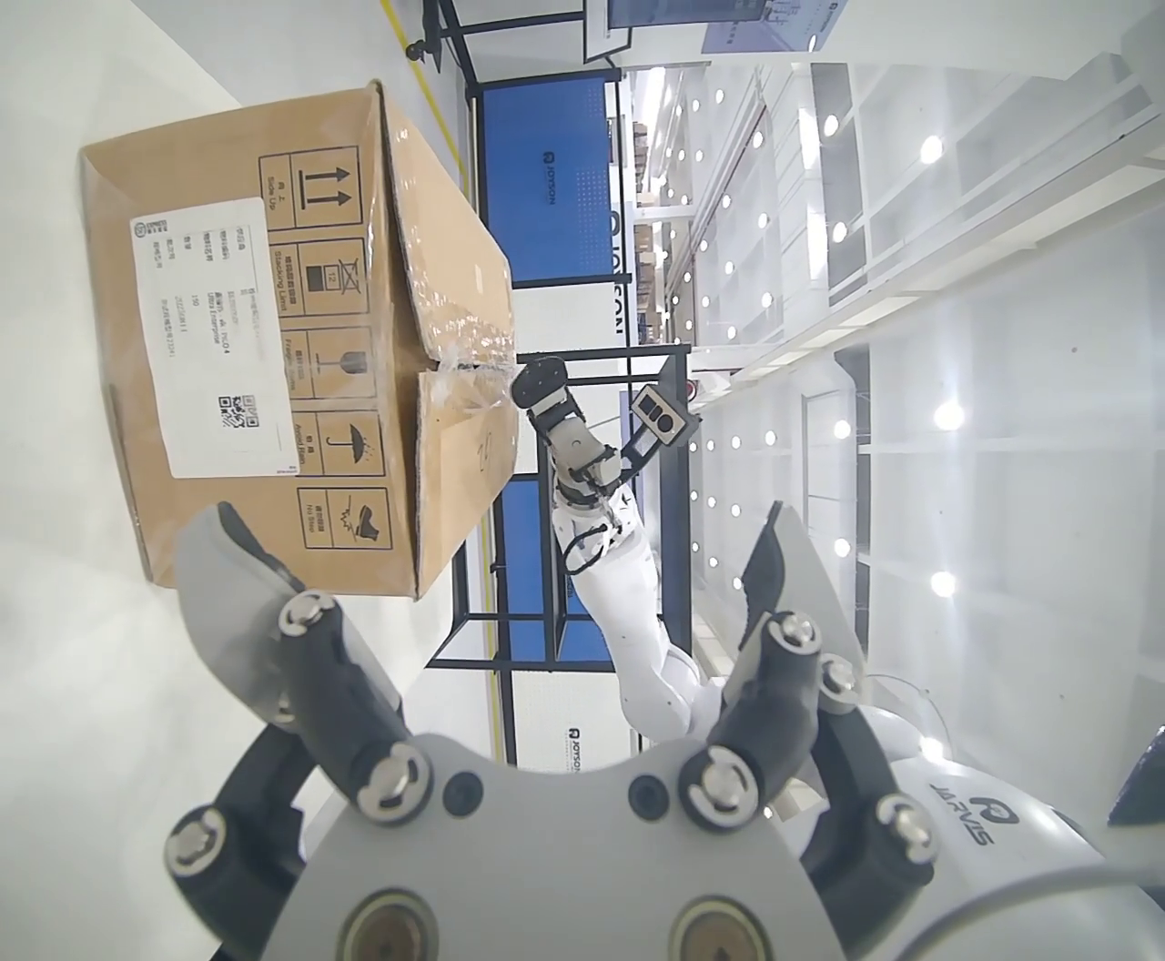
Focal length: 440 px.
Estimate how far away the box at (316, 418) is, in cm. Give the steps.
Actual span ≈ 23.2 cm
Edge pixels: (280, 103), (337, 592)
Span in pixels = √((337 - 280)² + (592 - 103)²) = 492 px
Distance = focal length · actual span / span in pixels = 440 · 23.2 / 492 = 20.7 cm
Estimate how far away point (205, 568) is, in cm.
8.0
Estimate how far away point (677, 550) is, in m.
1.113
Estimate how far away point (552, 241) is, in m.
3.066
